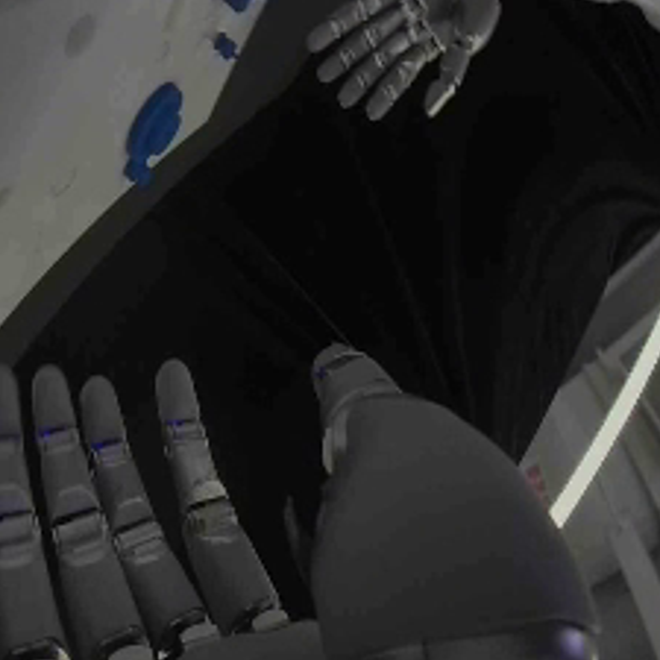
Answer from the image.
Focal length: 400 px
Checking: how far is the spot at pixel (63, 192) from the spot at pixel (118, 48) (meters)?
0.101 meters
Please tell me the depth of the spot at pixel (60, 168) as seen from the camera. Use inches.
9.0 inches
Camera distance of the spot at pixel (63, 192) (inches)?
9.9 inches
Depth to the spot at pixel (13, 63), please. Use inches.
4.9 inches
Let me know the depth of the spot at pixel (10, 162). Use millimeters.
165 millimeters
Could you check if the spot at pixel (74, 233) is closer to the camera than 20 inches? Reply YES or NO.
YES
